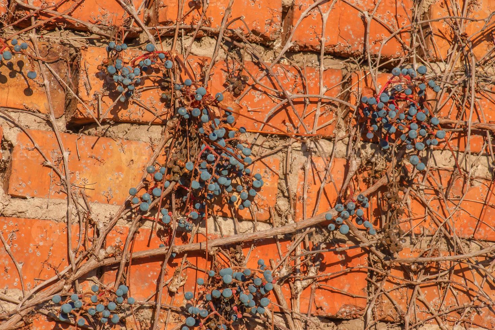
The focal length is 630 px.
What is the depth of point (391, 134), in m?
0.630
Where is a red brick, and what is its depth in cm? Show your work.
Position in the image: (261, 250)
Edges: (109, 268), (366, 284)
Apparent size = sqrt((366 - 109)^2 + (284 - 268)^2) = 257 px
True size ≈ 25.1 cm
Distance = focal length * true size / apparent size = 630 * 25.1 / 257 = 61.5 cm
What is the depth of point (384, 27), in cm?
63.8
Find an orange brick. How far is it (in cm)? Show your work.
Position in the image: (83, 165)
Edges: (12, 166), (145, 164)
Apparent size = sqrt((145 - 12)^2 + (166 - 164)^2) = 133 px
True size ≈ 12.5 cm
Distance = focal length * true size / apparent size = 630 * 12.5 / 133 = 59.2 cm
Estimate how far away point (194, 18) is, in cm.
60.7
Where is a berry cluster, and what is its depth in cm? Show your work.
Position in the image: (200, 159)
Edges: (190, 230), (200, 86)
Apparent size = sqrt((200 - 190)^2 + (230 - 86)^2) = 144 px
True size ≈ 13.6 cm
Distance = focal length * true size / apparent size = 630 * 13.6 / 144 = 59.5 cm
